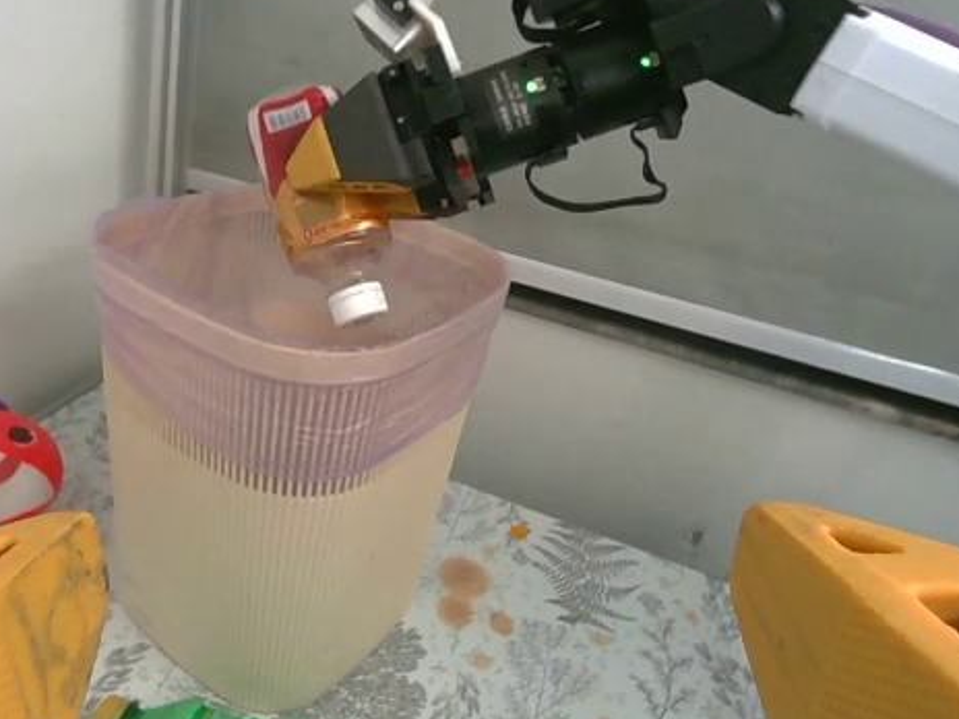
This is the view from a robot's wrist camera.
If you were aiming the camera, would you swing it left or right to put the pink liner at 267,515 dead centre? left
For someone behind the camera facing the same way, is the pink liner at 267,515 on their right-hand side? no
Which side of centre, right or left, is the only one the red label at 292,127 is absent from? right
